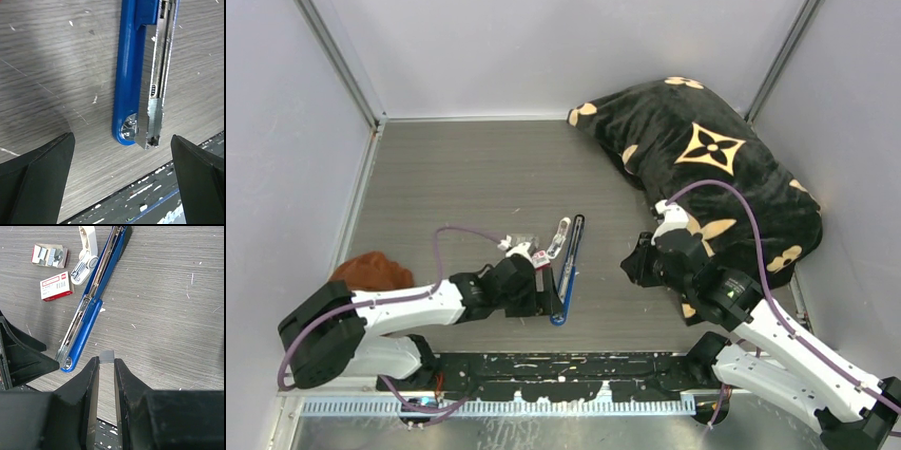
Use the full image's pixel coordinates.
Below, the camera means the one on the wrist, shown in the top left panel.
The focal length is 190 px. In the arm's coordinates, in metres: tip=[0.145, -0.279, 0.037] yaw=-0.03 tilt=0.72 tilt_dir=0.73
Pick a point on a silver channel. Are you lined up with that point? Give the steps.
Silver channel: at (160, 91)
Where the gripper would land if lowered straight down: (107, 125)
Gap right in the image ≈ 0.029 m
Gap up in the image ≈ 0.036 m
Image right, in the arm's axes = (cos(yaw), sin(yaw)) = (cos(-0.03), sin(-0.03)) = (1.000, -0.030)
Image up, in the arm's axes = (-sin(yaw), cos(yaw)) = (0.030, 1.000)
Move = gap right · image right + gap up · image up = 0.029 · (1.000, -0.030) + 0.036 · (0.030, 1.000) = (0.030, 0.035) m
New position = tip + move = (0.145, -0.279) + (0.030, 0.035) = (0.175, -0.244) m
Distance to move = √(0.030² + 0.035²) = 0.046 m
Lined up (within 0.02 m)? 0.046 ≥ 0.02, so no
